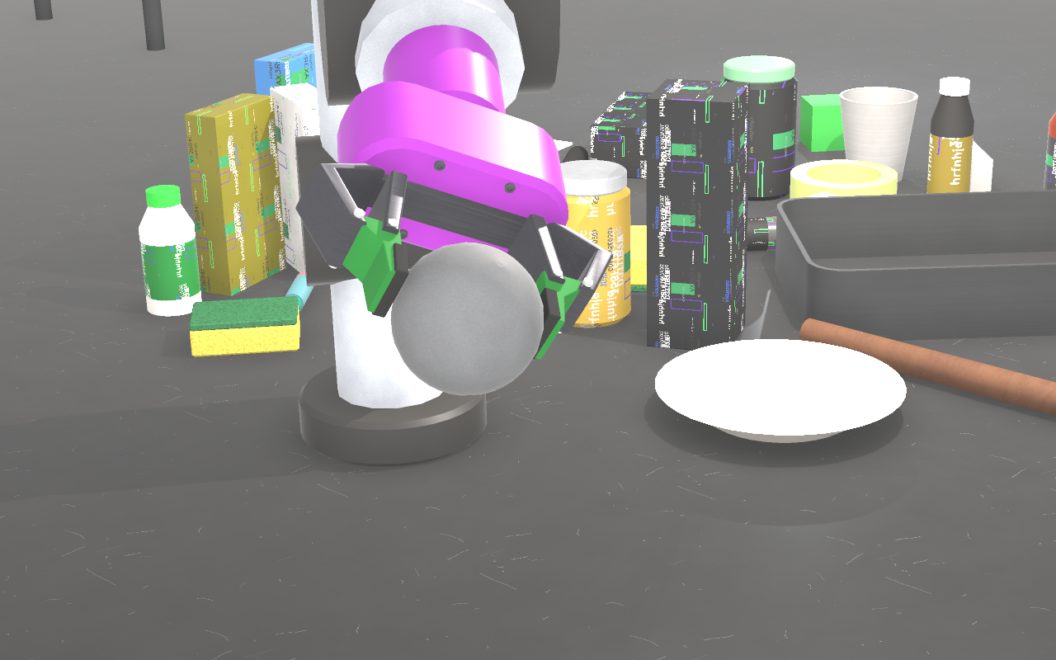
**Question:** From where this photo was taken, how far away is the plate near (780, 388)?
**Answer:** 1.37 meters.

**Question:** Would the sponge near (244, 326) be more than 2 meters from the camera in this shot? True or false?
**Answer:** False.

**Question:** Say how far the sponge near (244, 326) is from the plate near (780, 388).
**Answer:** 0.45 meters.

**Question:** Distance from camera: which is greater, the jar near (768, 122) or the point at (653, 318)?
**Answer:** The jar near (768, 122).

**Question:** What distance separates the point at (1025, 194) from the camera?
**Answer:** 1.65 meters.

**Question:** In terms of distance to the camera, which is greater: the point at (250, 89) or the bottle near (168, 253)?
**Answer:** The point at (250, 89).

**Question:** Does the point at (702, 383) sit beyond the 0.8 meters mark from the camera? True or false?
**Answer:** True.

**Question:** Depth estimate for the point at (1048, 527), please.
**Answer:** 1.15 meters.

